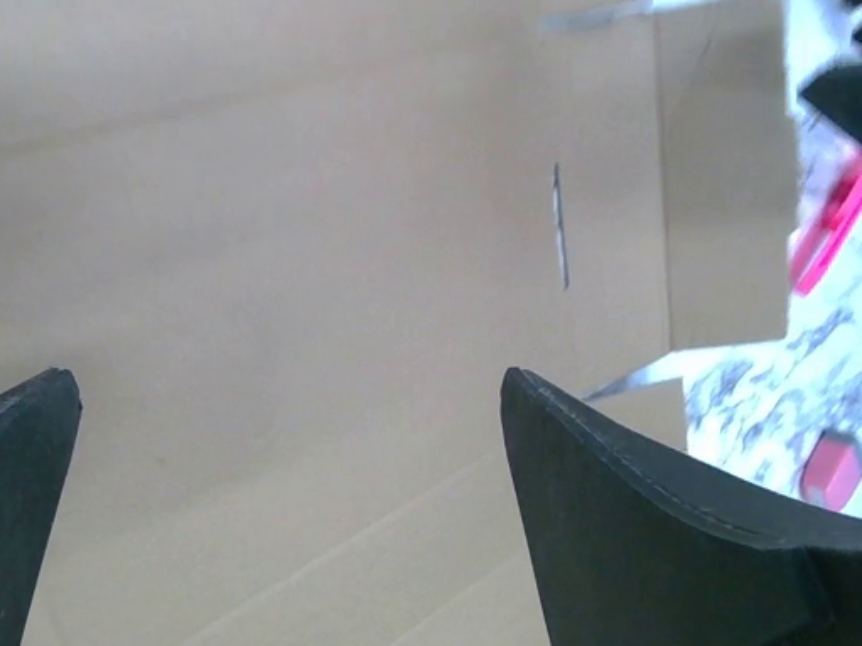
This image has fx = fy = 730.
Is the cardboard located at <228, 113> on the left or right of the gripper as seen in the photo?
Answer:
left
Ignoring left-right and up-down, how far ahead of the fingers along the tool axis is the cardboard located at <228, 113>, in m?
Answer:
~0.122 metres
